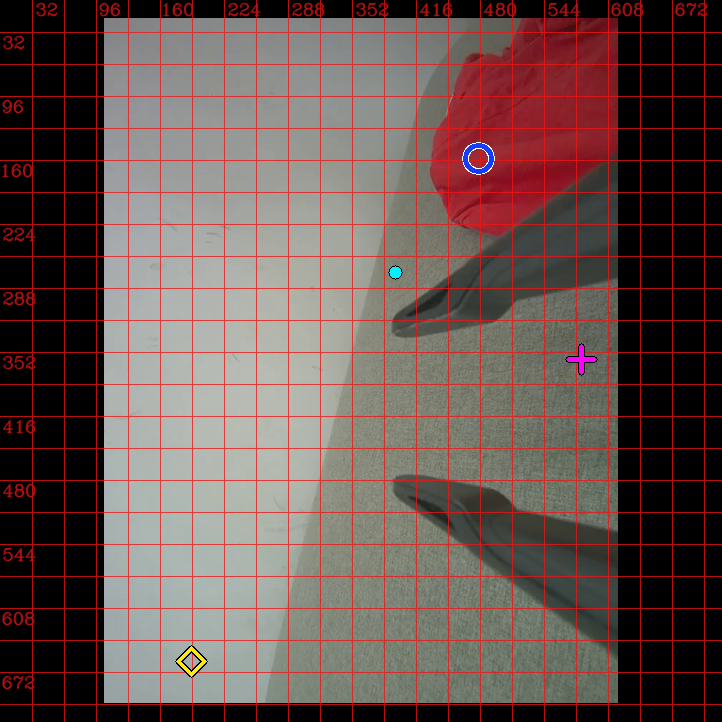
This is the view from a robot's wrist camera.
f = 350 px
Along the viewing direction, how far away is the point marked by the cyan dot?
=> 0.418m
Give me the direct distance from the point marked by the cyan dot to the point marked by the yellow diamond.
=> 0.593m
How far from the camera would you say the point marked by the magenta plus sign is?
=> 0.187m
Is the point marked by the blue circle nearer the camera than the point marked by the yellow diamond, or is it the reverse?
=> The point marked by the blue circle
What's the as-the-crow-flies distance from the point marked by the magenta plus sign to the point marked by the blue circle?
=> 0.161m
